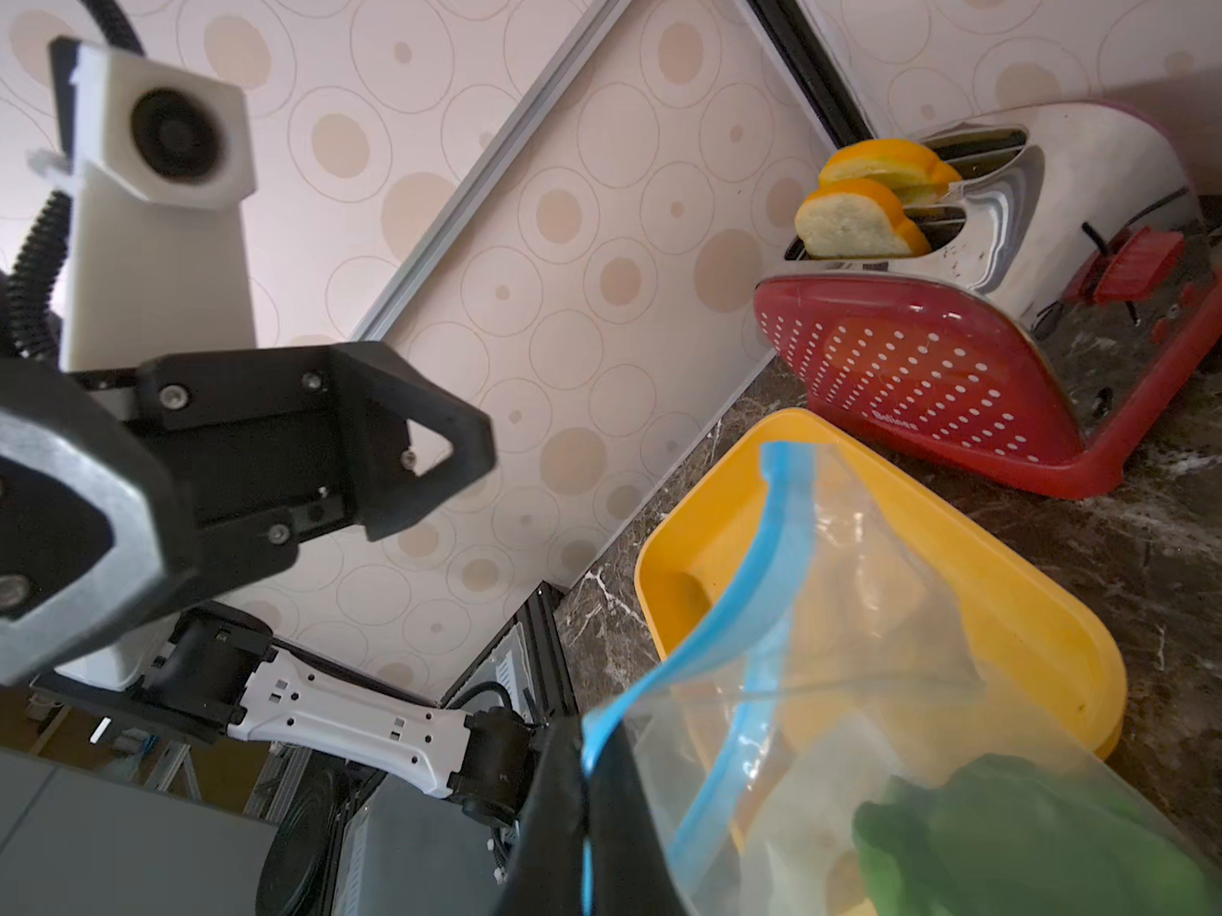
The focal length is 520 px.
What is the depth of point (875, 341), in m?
0.378
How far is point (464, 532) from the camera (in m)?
0.779
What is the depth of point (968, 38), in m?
0.490
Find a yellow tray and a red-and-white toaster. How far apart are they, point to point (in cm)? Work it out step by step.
Yellow tray: pixel (1032, 629), depth: about 34.0 cm
Red-and-white toaster: pixel (1005, 355), depth: about 31.1 cm
Offset across the image: about 16.7 cm
Depth offset = 34.0 - 31.1 = 2.9 cm
Distance = sqrt(offset across the image^2 + depth offset^2) = sqrt(16.7^2 + 2.9^2) = 16.9 cm
